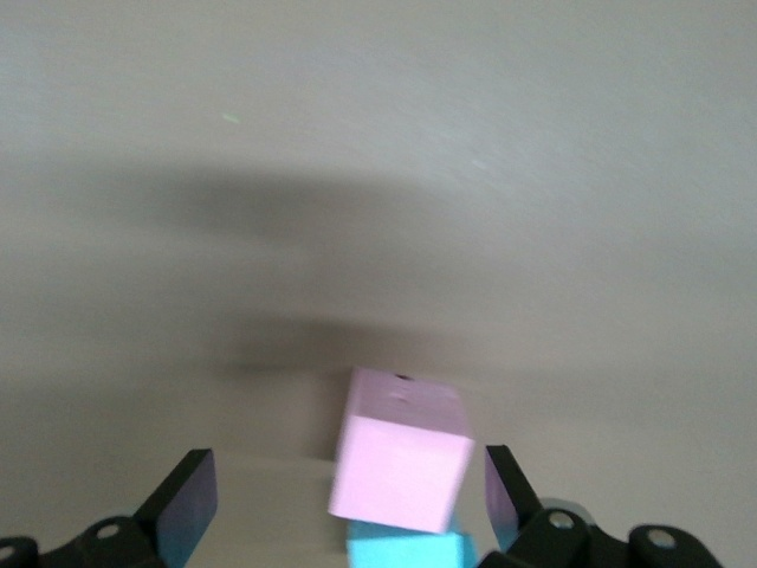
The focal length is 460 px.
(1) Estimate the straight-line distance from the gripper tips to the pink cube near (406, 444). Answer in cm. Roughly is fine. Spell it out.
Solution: Seven centimetres.
